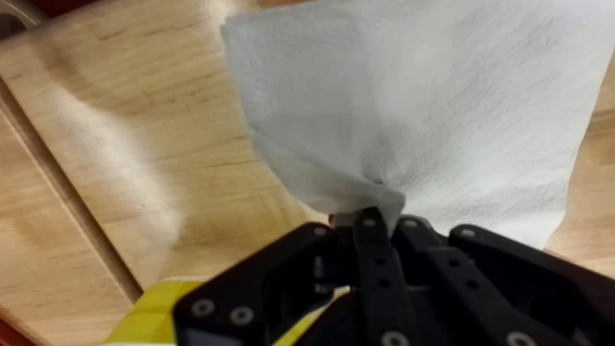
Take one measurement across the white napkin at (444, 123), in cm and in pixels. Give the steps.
True span ≈ 14.5 cm
Edges: (248, 123), (587, 123)
Span in pixels = 587 − 248 = 339 px
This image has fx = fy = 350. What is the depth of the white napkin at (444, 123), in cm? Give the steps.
Depth = focal length × true span / span in pixels = 350 × 14.5 / 339 = 15.0 cm
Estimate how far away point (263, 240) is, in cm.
19.3
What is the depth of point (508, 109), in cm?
14.6
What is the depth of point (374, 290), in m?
0.086
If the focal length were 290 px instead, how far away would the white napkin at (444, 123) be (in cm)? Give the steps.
Depth = focal length × true span / span in pixels = 290 × 14.5 / 339 = 12.4 cm
